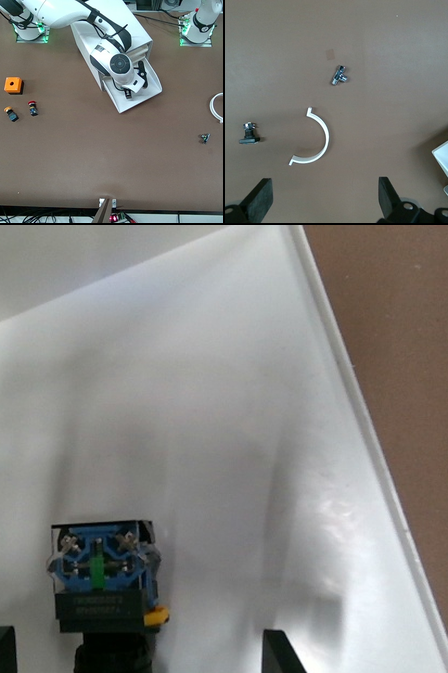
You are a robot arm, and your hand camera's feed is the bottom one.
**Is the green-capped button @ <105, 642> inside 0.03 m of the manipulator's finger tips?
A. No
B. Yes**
B

